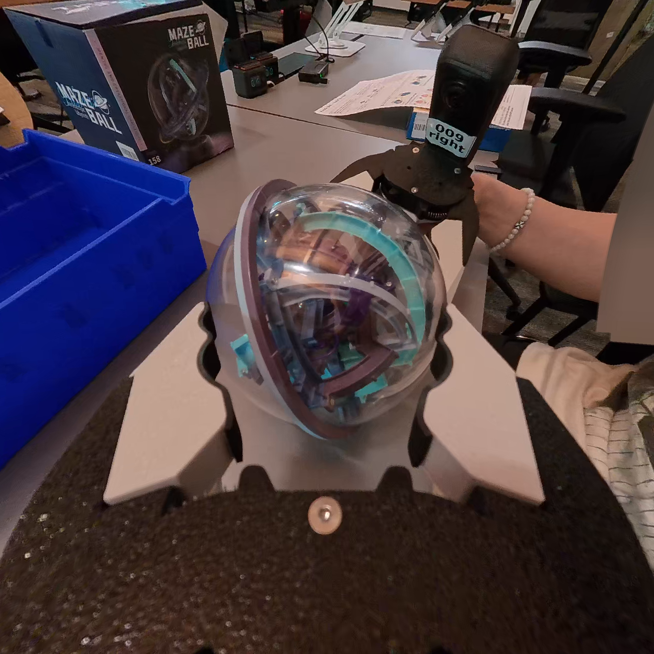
1. Assess if the printed box at (x=141, y=88) is at a larger distance from the camera than the point at (x=111, y=173). Answer yes or no.
Yes
2. Please tell me the depth of the point at (x=135, y=129) as seen from the camera.
About 363 mm.
3. Depth estimate for the blue bin at (x=88, y=247), please.
Looks like 188 mm.
4. Give me the depth of the point at (x=643, y=532).
About 206 mm from the camera.
5. Is the camera closer to the point at (x=506, y=448) than to the point at (x=544, y=126)? Answer yes or no.
Yes
